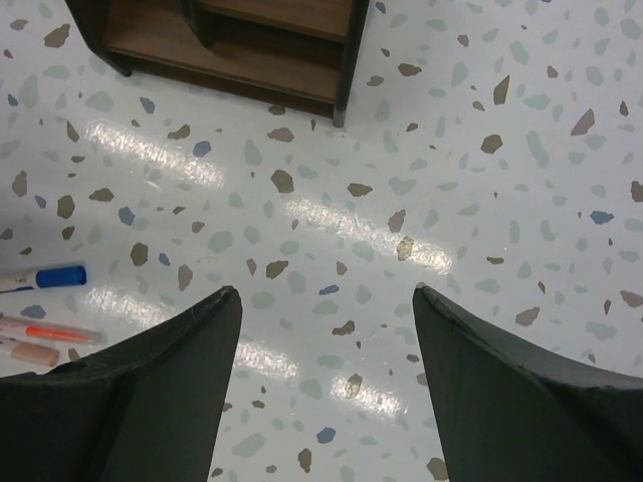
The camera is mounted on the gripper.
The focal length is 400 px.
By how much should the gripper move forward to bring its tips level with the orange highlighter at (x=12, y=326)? The fingertips would draw level with the orange highlighter at (x=12, y=326) after a forward move of 6.6 cm.
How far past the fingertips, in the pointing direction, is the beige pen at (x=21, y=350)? Ignoring sideways offset, the beige pen at (x=21, y=350) is ahead of the fingertips along the tool axis by 5.2 cm.
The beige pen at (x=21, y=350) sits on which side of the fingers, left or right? To grasp the beige pen at (x=21, y=350), the jaws have to slide left.
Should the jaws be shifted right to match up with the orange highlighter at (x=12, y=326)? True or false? False
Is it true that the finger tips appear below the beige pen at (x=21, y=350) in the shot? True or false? False.
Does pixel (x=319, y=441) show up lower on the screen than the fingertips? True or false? True.
